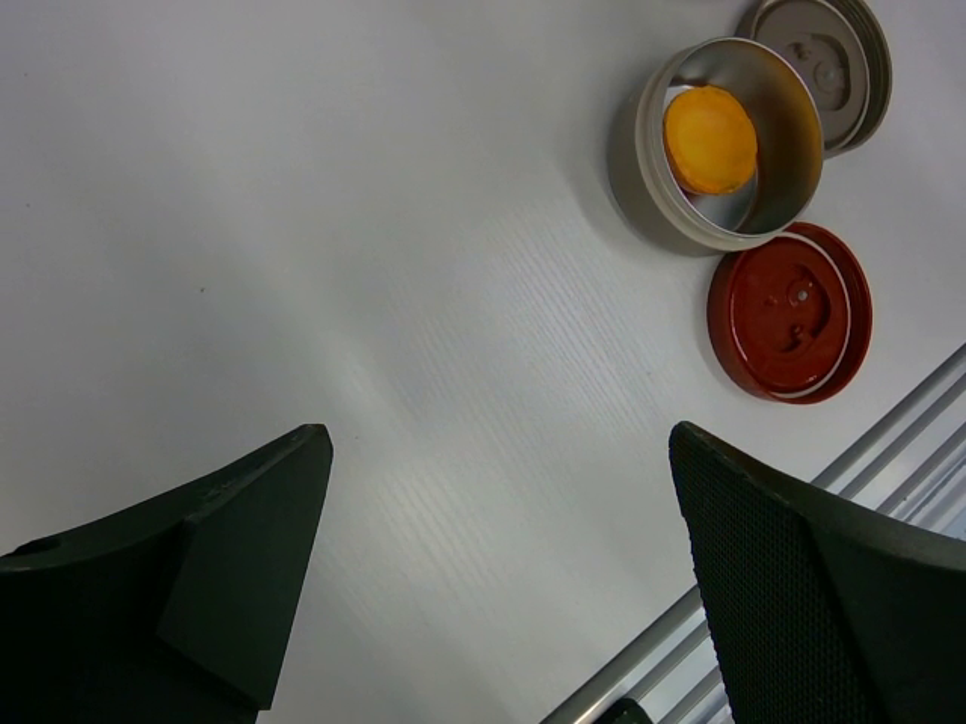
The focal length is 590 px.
if the hand moves 20 cm straight ahead, does it still fall short of the metal tin seen at (x=833, y=44)
Return a boolean.

True

What direction, left or right, puts the gripper in line with the metal tin seen at (x=833, y=44)?

Right.

The red lid seen at (x=790, y=300) — how far ahead of the fingertips along the approach axis? Roughly is fine.

Around 20 cm.

